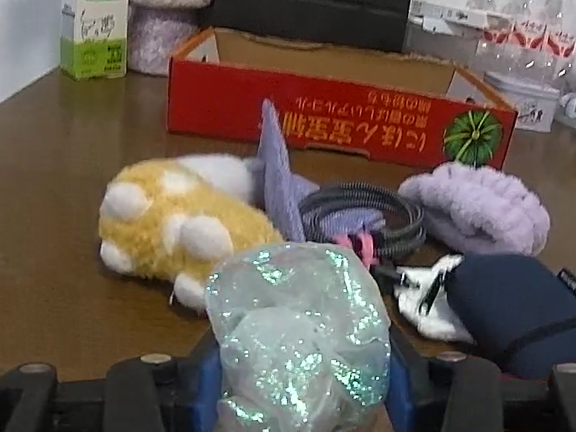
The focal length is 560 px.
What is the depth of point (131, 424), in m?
0.08
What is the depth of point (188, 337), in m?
0.25
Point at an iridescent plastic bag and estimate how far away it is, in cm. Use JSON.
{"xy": [297, 314], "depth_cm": 13.5}
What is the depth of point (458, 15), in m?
0.69
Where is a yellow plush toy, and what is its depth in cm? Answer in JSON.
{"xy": [165, 223], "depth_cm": 25.6}
